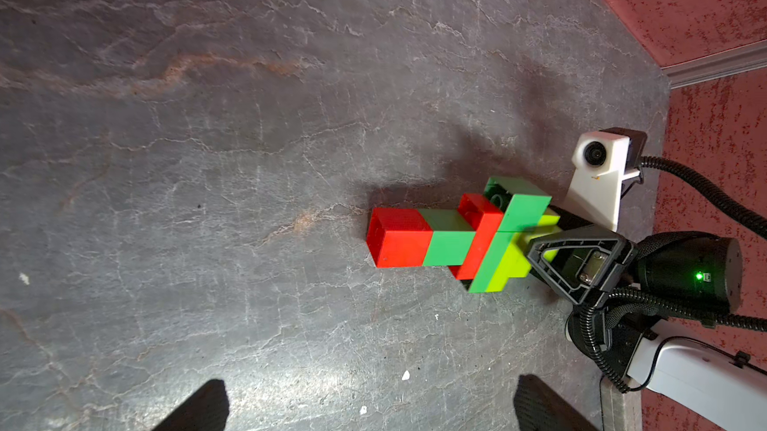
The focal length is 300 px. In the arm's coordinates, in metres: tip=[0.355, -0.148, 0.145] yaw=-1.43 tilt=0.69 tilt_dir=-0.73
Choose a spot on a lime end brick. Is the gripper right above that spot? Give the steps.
Lime end brick: at (508, 259)
Spot straight below the gripper: (271, 293)
Gap right in the image ≈ 0.184 m
Gap up in the image ≈ 0.014 m
Image right, in the arm's axes = (cos(yaw), sin(yaw)) = (cos(-1.43), sin(-1.43)) = (0.140, -0.990)
Image up, in the arm's axes = (-sin(yaw), cos(yaw)) = (0.990, 0.140)
Move = gap right × image right + gap up × image up = 0.184 × (0.140, -0.990) + 0.014 × (0.990, 0.140) = (0.040, -0.180) m
Goal = tip + move = (0.355, -0.148) + (0.040, -0.180) = (0.395, -0.328) m
Length of the move = √(0.040² + (-0.180)²) = 0.184 m
Lined up (within 0.02 m)? 0.184 ≥ 0.02, so no
